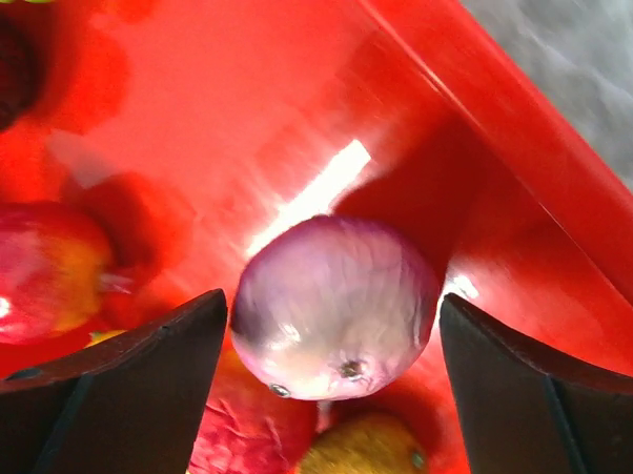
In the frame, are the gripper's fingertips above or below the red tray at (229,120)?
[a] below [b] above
[a]
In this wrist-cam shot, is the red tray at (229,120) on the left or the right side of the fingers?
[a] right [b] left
[b]
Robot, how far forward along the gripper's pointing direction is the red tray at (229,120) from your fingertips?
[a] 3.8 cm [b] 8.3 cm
[b]
